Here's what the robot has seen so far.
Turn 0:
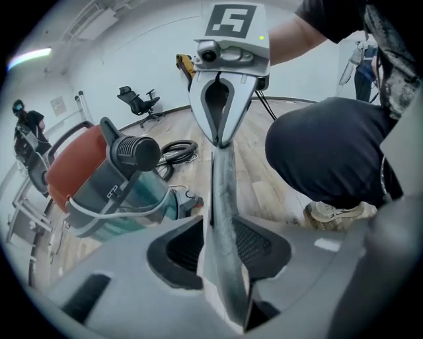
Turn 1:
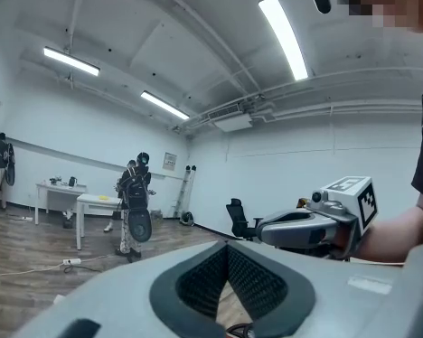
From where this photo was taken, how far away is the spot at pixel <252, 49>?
1.923 metres
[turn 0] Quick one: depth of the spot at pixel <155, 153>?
0.142 metres
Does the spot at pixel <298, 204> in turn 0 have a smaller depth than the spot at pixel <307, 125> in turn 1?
yes
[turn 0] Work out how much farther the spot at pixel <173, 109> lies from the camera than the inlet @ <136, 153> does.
2.133 metres
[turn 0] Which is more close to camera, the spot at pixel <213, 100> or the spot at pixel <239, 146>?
the spot at pixel <213, 100>
